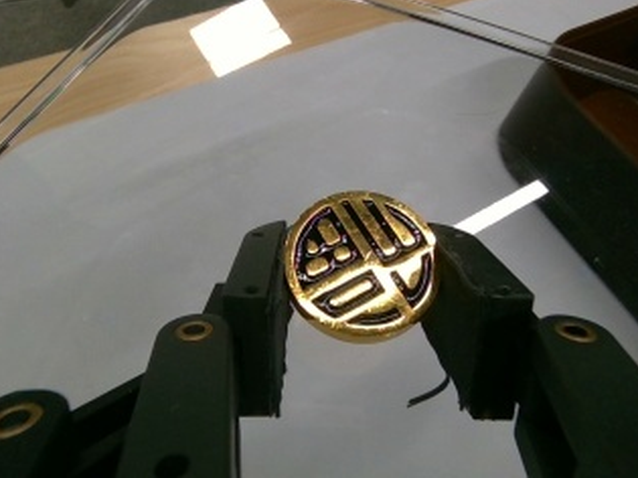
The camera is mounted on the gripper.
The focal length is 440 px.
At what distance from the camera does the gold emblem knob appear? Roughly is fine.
9 centimetres
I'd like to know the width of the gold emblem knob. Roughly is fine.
3 centimetres
